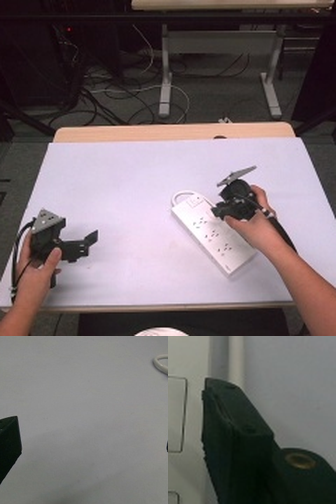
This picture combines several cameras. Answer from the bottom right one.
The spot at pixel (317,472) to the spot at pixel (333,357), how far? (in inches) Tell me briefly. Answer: Around 4.6 inches, point to point.
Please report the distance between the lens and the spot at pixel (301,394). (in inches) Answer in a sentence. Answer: That's 6.8 inches.
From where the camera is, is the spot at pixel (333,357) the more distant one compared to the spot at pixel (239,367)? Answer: yep
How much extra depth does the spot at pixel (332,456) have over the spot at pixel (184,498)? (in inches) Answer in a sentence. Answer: That's about 1.7 inches.
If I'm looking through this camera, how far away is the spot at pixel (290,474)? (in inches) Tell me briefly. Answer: Looks like 2.9 inches.
